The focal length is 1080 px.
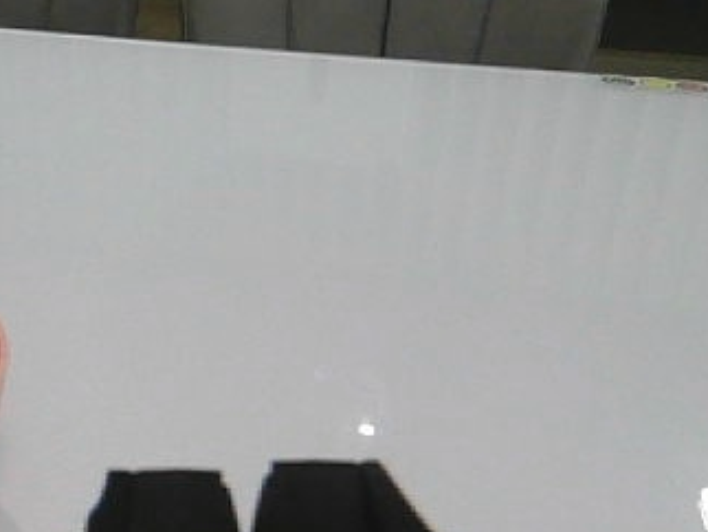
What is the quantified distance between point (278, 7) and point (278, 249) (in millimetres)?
756

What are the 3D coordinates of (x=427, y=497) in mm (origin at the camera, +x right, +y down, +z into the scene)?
(26, 84, 400)

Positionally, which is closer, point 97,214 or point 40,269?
point 40,269

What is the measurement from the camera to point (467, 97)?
819 mm

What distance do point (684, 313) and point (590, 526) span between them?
0.592ft

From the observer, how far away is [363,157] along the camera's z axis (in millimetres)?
694

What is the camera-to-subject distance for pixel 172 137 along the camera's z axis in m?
0.698

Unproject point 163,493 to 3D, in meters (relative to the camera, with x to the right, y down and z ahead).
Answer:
(-0.019, 0.023, 0.109)

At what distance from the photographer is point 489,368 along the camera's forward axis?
48.3cm

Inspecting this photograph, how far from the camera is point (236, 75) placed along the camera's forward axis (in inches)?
32.34

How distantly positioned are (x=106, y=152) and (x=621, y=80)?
426mm

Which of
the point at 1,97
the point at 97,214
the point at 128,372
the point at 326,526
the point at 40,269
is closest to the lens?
the point at 326,526

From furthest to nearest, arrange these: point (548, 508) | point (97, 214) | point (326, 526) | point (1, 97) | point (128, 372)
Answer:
point (1, 97) > point (97, 214) > point (128, 372) > point (548, 508) > point (326, 526)

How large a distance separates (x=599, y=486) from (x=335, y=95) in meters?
0.449

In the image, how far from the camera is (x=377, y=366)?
47.6cm

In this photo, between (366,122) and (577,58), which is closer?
(366,122)

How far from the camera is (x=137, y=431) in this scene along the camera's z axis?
16.31 inches

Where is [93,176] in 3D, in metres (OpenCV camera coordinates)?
(-0.154, -0.053, 0.629)

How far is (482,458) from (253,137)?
0.346 m

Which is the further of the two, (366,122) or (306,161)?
(366,122)

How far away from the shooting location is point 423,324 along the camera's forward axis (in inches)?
20.11

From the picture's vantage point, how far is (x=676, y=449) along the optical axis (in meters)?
0.444
